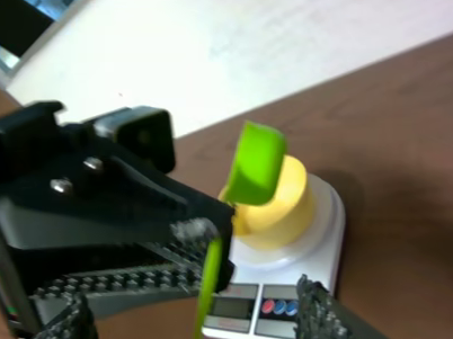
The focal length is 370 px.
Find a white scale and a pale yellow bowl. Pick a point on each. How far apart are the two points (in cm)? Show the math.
White scale: pixel (251, 317), depth ≈ 39.6 cm
Pale yellow bowl: pixel (269, 225), depth ≈ 37.6 cm
Gap in the image plane ≈ 10.2 cm
Depth gap = 39.6 - 37.6 = 2.0 cm
Straight-line distance = √(gap in the image plane² + depth gap²) = √(10.2² + 2.0²) = 10.4 cm
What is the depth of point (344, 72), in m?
0.631
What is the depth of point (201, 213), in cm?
13.4
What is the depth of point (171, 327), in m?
0.487
